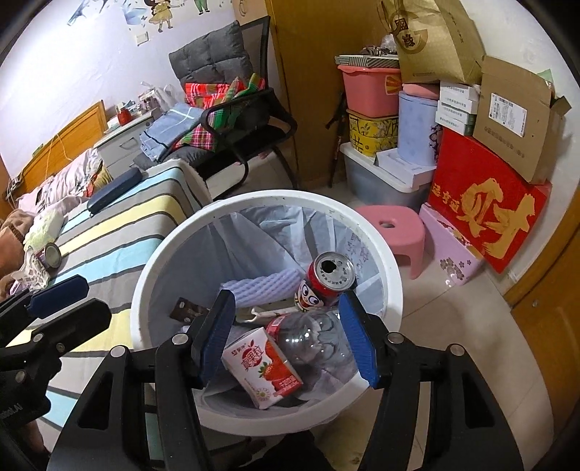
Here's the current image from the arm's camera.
- the striped bed seen at <120, 225> camera depth (mm): 281
- pink milk carton pixel: <263, 366>
- red can position in the image: <326, 279>
- camera depth of pixel <423, 321> (mm): 569
